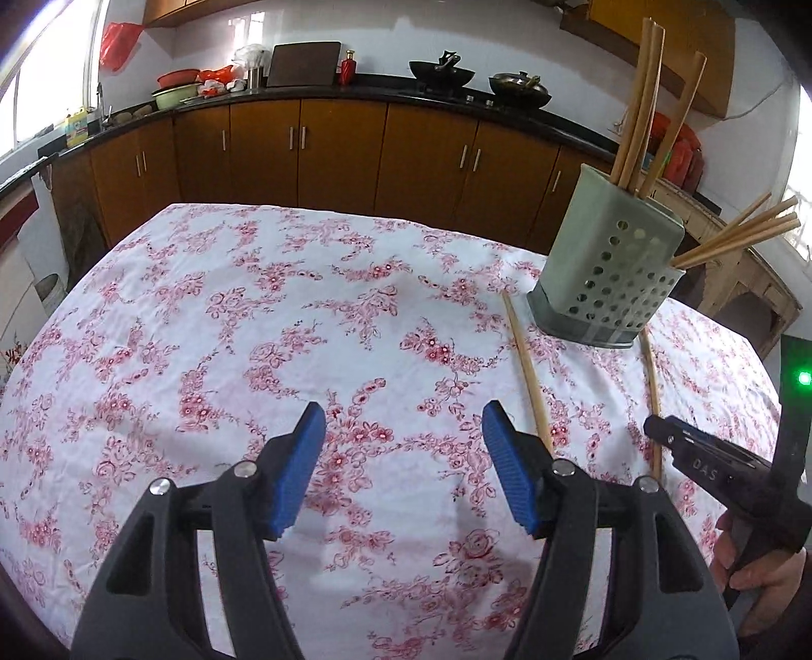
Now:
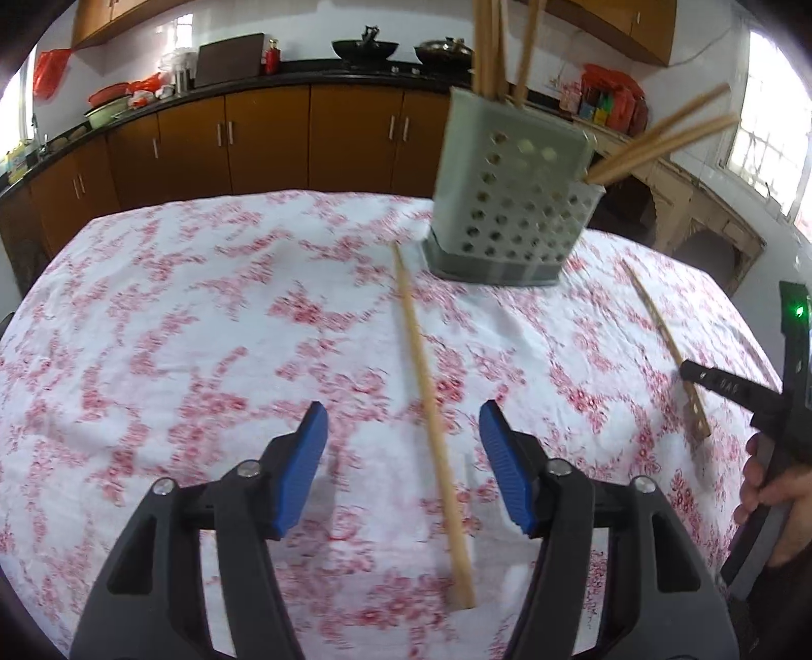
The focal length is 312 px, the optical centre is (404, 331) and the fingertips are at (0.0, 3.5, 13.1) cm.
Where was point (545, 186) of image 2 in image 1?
[645, 267]
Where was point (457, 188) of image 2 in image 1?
[576, 259]
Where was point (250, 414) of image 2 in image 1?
[396, 444]
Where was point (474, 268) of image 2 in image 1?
[575, 328]
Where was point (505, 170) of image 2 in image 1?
[620, 252]
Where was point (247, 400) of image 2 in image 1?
[392, 431]
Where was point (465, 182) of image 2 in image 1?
[585, 256]
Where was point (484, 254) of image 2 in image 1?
[586, 317]
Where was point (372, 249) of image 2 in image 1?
[486, 295]
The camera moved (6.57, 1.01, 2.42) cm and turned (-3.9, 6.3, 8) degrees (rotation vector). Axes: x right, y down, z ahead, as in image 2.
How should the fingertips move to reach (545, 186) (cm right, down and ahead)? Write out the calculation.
In image 1: (645, 267)
Lens distortion: too large to triangulate
Estimated depth ~ 18.4 cm
Right of the camera ~ 9.8 cm
Down from the camera ~ -10.0 cm
From the fingertips = (right, down, depth) - fingertips = (9.8, -10.0, 18.4) - (0.0, 3.5, 13.1) = (9.8, -13.5, 5.3) cm
Is that point where the fingertips would close? no
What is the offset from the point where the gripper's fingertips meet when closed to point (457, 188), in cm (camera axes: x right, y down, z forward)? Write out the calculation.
In image 1: (576, 259)
Lens distortion: too large to triangulate
Estimated depth ~ 19.7 cm
Right of the camera ~ 3.6 cm
Down from the camera ~ -9.8 cm
From the fingertips = (right, down, depth) - fingertips = (3.6, -9.8, 19.7) - (0.0, 3.5, 13.1) = (3.6, -13.3, 6.6) cm
Is that point where the fingertips would close? no
